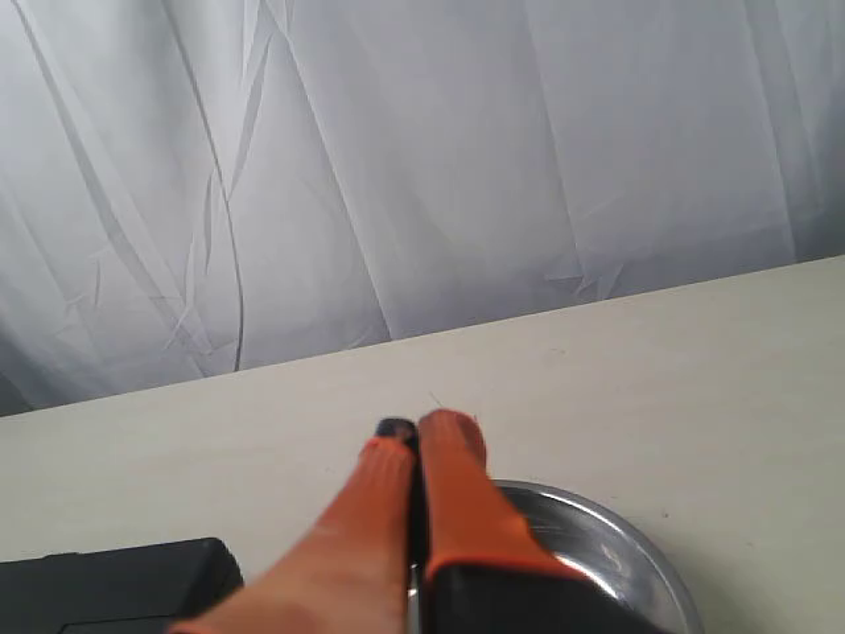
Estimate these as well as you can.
- Tell me the end-effector-frame translation to the bowl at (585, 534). Reply in plain English.
- In the end effector's own frame, reaching the bowl takes a move of 0.099 m right, 0.197 m down and 0.207 m forward.
